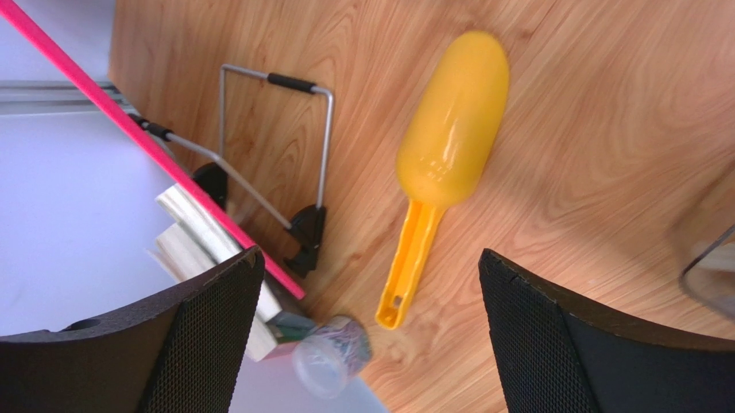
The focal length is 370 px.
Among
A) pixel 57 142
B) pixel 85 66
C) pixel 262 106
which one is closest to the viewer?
pixel 262 106

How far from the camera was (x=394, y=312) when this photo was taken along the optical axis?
0.327 meters

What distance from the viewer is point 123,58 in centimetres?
48.9

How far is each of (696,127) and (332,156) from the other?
0.251 meters

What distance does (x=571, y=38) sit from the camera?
21.5 cm

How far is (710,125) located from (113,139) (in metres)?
0.652

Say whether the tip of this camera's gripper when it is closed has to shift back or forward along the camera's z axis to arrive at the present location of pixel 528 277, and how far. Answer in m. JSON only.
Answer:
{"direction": "back", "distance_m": 0.037}

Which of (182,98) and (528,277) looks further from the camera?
(182,98)

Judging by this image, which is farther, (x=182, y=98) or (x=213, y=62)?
(x=182, y=98)

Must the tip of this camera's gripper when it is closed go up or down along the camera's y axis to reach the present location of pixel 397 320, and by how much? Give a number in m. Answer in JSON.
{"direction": "down", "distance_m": 0.073}

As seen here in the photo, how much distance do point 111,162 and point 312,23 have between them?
37.5 centimetres

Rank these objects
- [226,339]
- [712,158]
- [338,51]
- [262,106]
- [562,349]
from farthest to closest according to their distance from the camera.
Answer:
[262,106], [338,51], [712,158], [226,339], [562,349]

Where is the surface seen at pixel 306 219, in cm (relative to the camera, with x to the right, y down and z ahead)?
(-6.0, 0.8, 34.0)

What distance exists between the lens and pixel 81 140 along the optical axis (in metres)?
0.504

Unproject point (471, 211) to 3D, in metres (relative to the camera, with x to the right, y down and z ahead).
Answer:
(0.074, 0.001, 0.278)

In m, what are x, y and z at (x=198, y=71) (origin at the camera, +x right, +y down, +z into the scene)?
(-0.193, -0.153, 0.411)

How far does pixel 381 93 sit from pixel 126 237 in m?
0.355

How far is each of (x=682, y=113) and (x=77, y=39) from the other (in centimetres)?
65.1

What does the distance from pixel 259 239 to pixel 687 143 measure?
38.6 centimetres

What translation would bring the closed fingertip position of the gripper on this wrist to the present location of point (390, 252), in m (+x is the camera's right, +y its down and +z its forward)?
(0.016, 0.018, 0.182)

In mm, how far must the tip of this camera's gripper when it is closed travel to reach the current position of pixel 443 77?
142

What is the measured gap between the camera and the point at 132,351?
0.069m

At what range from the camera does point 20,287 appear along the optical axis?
1.141ft

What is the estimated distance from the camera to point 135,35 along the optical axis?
46.0 centimetres

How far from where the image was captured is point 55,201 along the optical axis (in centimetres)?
42.5

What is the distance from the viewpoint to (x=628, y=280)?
0.761ft

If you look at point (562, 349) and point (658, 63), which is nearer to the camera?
point (562, 349)
